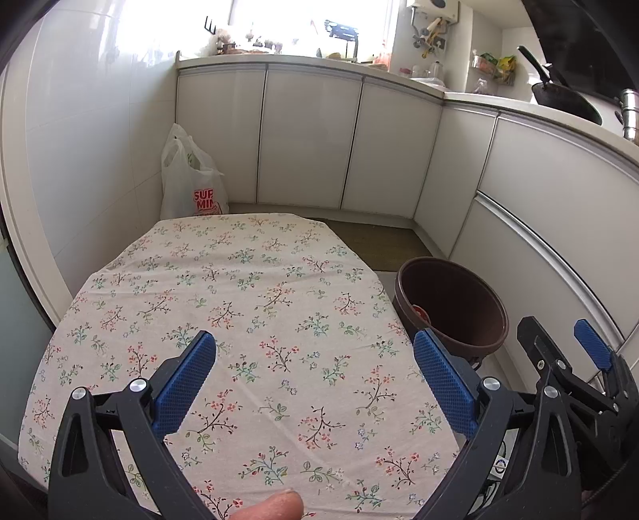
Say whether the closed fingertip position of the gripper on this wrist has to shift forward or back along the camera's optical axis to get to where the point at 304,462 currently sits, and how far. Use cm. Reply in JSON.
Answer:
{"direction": "forward", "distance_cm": 7.1}

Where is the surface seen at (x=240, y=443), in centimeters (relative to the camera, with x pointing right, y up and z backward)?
(-8.2, -19.5, -20.9)

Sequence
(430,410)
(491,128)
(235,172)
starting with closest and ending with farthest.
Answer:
(430,410) → (491,128) → (235,172)

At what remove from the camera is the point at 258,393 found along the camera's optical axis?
10.48 inches

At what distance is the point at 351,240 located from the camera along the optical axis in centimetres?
111.2

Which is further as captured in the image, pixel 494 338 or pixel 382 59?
pixel 382 59

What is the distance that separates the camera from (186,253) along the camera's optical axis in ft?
1.540

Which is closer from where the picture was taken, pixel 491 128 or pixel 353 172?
pixel 491 128

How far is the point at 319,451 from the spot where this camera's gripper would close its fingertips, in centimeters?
18.9

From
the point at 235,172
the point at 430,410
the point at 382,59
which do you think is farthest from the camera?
the point at 382,59

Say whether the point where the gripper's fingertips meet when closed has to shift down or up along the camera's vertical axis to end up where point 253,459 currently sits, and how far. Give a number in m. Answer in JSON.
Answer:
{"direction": "down", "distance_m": 0.172}

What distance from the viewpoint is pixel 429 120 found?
922 mm

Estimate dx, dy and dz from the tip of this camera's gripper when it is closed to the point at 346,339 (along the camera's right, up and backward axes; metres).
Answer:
(0.046, -0.075, -0.222)

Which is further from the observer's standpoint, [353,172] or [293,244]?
[353,172]

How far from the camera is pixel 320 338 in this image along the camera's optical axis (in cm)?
34.8

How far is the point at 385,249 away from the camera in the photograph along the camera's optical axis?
1096 millimetres

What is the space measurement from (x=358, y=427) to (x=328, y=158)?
1031mm

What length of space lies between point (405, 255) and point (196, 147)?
1.024m

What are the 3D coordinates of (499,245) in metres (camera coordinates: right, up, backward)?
(0.600, 0.064, -0.638)

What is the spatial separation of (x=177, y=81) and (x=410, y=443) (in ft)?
4.393

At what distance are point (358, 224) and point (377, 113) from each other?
0.569m

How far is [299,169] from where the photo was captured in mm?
1048

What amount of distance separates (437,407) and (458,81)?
67.22 inches

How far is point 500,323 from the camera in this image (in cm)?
38.7

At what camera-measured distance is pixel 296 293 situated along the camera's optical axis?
420 mm

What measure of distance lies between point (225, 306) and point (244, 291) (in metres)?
0.045

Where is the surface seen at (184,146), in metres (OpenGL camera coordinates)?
(-0.511, 0.463, -0.785)
